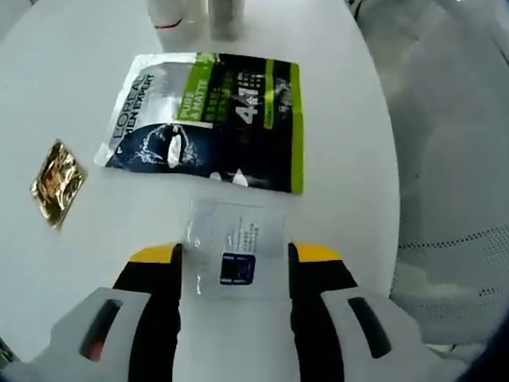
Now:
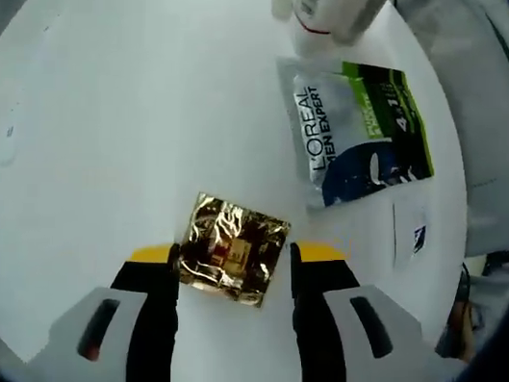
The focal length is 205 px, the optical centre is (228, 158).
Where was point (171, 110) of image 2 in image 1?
[69, 87]
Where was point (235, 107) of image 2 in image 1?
[95, 88]
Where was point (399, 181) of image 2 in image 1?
[206, 174]
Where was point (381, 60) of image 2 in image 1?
[268, 51]
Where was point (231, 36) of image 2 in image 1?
[126, 39]
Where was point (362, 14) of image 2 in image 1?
[214, 2]
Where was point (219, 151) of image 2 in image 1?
[74, 115]
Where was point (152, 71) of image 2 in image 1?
[74, 62]
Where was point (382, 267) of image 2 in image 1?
hidden
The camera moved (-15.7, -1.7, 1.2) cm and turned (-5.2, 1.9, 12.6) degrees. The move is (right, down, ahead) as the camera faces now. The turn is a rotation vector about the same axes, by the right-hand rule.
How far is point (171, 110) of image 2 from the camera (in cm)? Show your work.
In image 1: (69, 87)
Lens distortion: too large to triangulate
Depth by eye ≈ 14.3 cm
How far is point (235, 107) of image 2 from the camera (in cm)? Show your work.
In image 1: (95, 88)
Lens distortion: too large to triangulate
Depth by eye ≈ 14.2 cm
